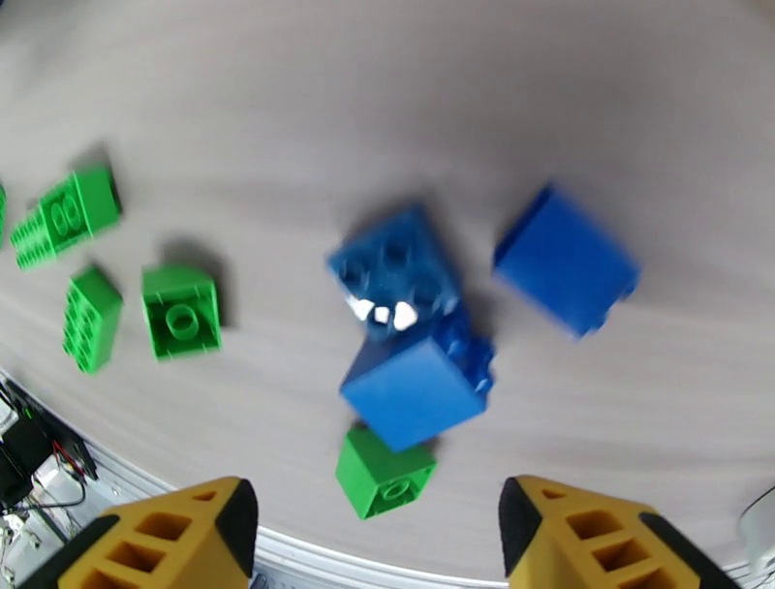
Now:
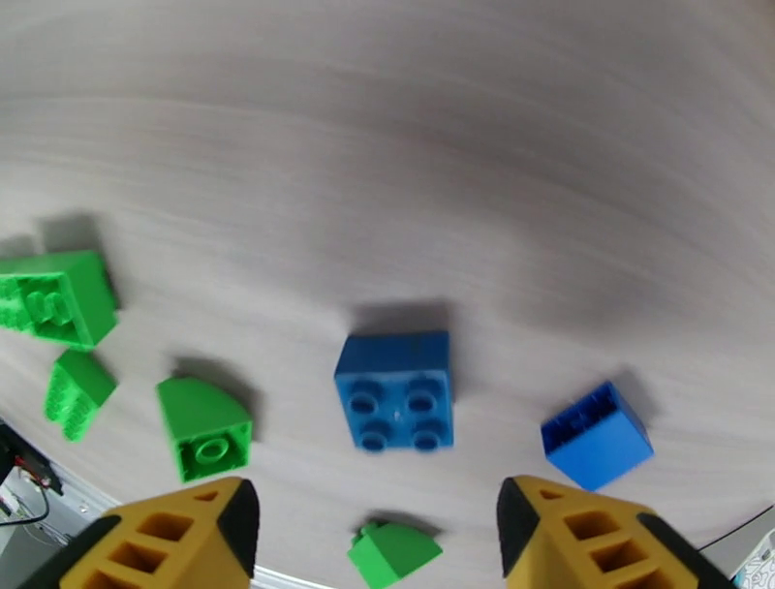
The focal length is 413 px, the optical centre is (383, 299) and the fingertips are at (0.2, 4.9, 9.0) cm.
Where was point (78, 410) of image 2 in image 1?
[87, 325]
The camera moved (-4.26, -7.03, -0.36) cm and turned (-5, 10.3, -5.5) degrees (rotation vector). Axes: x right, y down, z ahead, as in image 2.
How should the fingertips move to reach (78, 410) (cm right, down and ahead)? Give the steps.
In image 1: (87, 325)
Lens distortion: too large to triangulate
Estimated depth ~ 14.9 cm
Right of the camera ~ -14.8 cm
Down from the camera ~ 5.4 cm
Offset = (right, down, depth) - fingertips = (-14.8, 5.4, 14.9) - (0.2, 4.9, 9.0) = (-15.0, 0.5, 5.9) cm
Would the fingertips close on that exact spot? no
